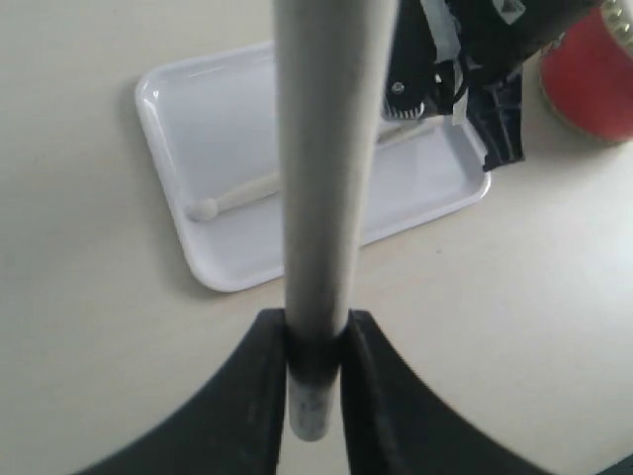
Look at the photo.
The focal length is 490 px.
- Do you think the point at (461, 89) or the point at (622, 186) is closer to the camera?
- the point at (461, 89)
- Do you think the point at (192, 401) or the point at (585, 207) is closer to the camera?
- the point at (192, 401)
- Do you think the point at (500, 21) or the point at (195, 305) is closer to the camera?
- the point at (500, 21)
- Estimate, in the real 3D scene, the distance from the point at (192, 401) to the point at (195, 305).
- 27.8cm
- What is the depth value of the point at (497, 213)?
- 41.2cm
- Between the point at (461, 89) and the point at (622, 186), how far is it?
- 26.1cm
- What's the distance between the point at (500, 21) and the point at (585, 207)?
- 25.2cm
